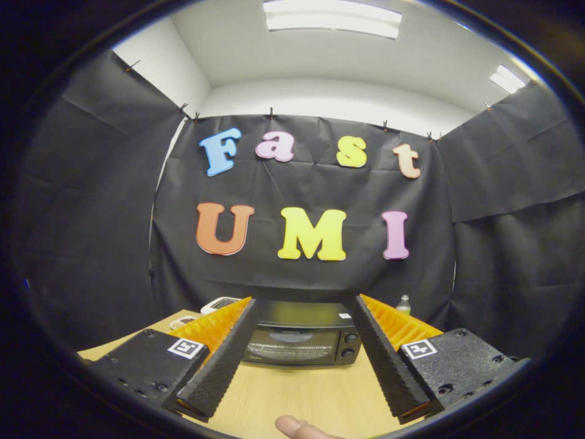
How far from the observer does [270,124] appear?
1.181m

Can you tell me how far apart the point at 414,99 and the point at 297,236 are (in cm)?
189.7

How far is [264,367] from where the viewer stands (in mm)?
408

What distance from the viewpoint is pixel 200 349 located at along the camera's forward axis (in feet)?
0.211

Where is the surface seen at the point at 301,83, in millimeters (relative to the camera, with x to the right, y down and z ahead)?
(44, -1401, 1378)

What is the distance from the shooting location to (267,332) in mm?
408

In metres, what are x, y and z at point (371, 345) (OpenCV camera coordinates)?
(0.045, 0.085, 0.088)

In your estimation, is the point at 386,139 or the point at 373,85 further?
the point at 373,85

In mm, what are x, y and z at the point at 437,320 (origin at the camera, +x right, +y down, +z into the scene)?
(865, 697, 814)

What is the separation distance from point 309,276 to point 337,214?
38.7 cm

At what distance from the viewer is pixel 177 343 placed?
64mm

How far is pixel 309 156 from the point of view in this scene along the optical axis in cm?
110.8

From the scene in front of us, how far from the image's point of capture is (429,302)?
0.850 m

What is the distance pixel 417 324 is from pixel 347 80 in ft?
6.991

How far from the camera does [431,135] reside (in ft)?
3.862

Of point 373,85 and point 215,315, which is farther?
point 373,85

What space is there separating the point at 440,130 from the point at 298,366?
2040 mm

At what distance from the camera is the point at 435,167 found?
1.065 m

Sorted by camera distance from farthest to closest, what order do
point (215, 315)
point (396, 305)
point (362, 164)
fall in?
point (362, 164) > point (396, 305) > point (215, 315)

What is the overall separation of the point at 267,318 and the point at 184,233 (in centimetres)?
72.8

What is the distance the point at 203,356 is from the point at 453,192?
142.4 centimetres

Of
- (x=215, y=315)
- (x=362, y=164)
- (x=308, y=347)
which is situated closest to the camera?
(x=215, y=315)

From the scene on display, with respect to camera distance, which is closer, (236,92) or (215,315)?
(215,315)
